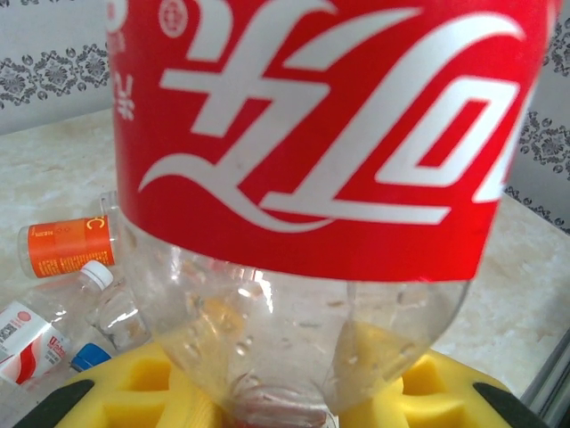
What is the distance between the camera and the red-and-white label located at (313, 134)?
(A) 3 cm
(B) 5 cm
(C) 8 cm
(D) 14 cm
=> (B)
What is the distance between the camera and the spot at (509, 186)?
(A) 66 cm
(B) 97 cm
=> (A)
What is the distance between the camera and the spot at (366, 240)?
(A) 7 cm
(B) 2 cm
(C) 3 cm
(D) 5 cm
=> (D)
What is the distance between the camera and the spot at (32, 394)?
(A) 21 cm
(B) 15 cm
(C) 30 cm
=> (C)
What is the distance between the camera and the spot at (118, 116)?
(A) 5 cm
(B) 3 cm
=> (A)
